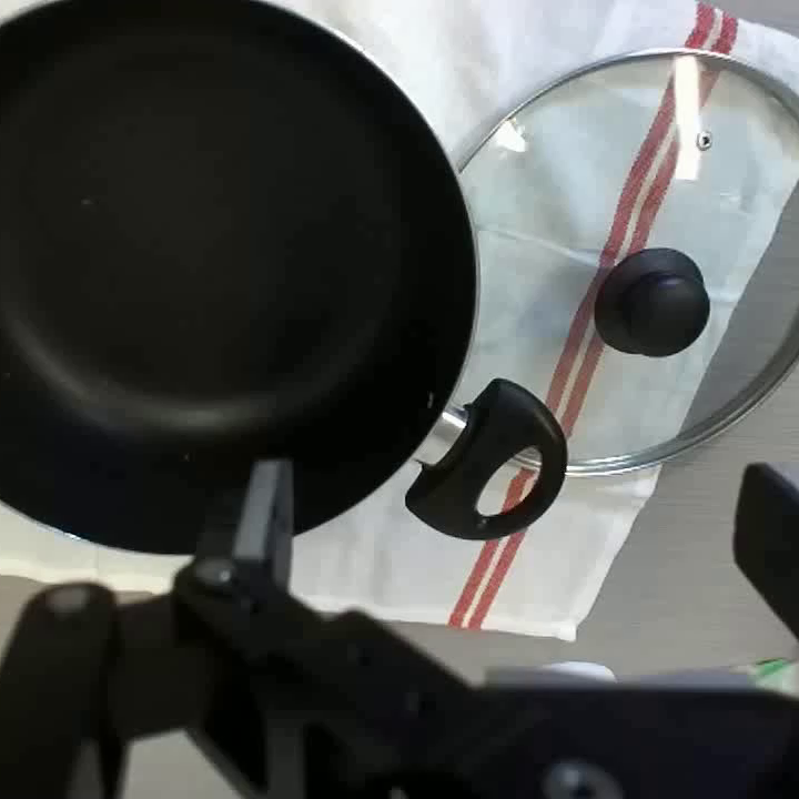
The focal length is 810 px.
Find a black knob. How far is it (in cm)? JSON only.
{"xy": [654, 303], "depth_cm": 42.3}
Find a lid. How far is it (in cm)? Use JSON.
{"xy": [654, 181], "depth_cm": 44.3}
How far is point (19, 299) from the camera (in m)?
0.425
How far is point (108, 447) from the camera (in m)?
0.448
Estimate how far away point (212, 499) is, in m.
0.436
